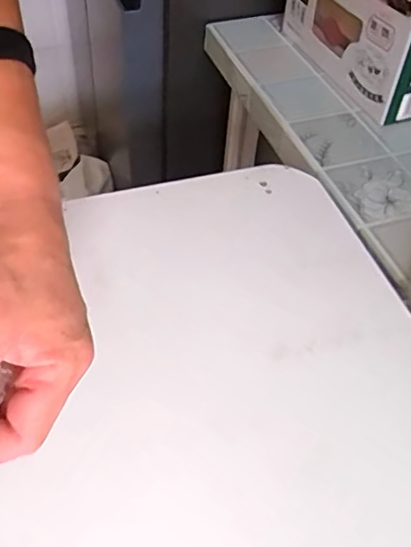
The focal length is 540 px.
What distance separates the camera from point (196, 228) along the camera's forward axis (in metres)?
0.584

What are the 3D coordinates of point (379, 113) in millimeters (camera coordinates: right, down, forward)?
(223, -207, 698)

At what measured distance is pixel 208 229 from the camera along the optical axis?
1.920ft

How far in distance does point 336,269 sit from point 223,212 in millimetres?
133

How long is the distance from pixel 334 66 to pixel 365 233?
0.927 ft

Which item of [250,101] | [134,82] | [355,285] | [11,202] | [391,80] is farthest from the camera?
[134,82]

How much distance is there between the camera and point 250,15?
35.15 inches

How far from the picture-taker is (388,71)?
2.158 feet

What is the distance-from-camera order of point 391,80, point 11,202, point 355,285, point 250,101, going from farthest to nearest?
point 250,101 > point 391,80 > point 355,285 > point 11,202

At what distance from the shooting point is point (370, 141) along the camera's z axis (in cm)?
68.5

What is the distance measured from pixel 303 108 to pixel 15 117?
610mm

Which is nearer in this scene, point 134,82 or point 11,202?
point 11,202

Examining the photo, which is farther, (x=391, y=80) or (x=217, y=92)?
(x=217, y=92)

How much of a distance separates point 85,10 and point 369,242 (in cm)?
88.7

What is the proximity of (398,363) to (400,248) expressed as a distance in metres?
0.139

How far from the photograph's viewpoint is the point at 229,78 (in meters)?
0.798

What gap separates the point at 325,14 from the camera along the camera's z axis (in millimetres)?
717

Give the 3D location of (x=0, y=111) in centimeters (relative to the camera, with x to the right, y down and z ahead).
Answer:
(-11.1, -8.7, 27.7)

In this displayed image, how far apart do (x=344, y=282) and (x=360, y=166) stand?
0.181m

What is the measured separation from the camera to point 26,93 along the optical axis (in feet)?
0.974

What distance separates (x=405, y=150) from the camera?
709 mm

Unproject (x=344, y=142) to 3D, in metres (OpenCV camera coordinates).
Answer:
(0.172, -0.165, 0.679)

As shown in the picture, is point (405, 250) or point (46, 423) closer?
point (46, 423)
